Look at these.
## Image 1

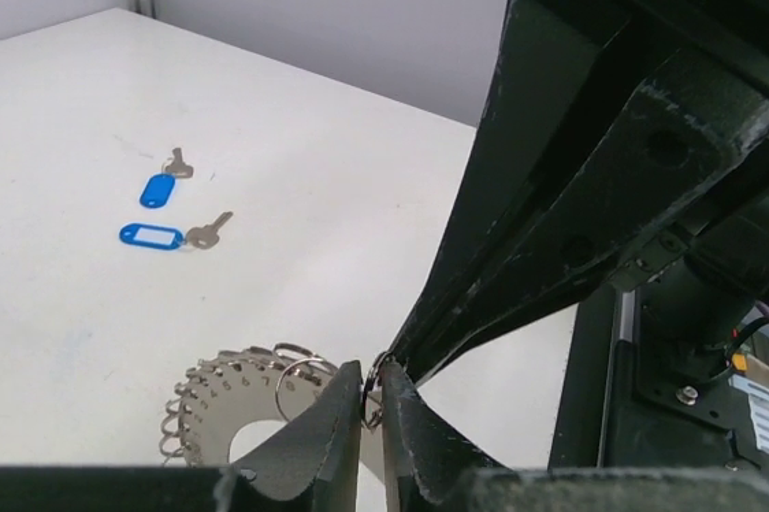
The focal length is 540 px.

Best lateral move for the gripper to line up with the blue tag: left.
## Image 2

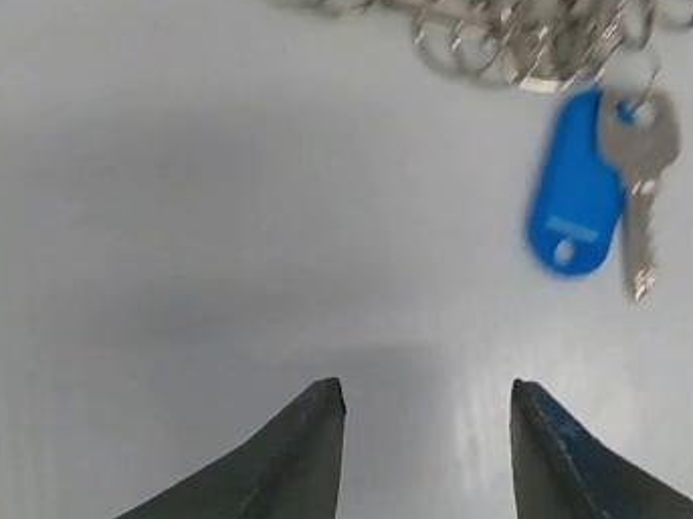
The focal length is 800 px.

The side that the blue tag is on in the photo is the right.
